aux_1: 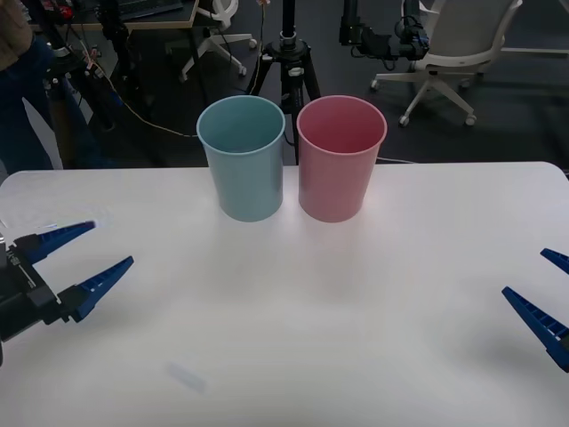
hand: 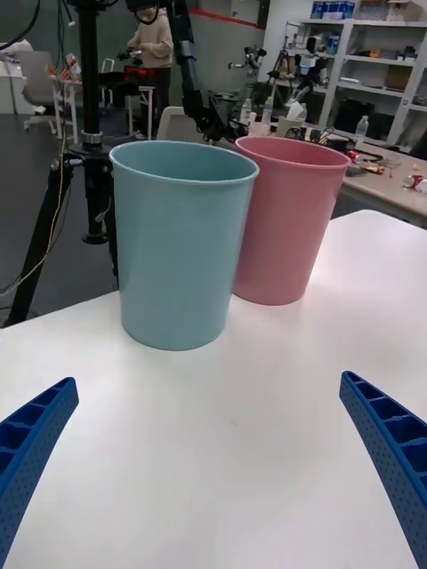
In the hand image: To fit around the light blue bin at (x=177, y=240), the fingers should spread 14.5 centimetres.
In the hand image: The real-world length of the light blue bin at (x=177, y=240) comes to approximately 26.6 centimetres.
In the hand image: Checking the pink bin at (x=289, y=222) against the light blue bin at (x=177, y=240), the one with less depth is the light blue bin.
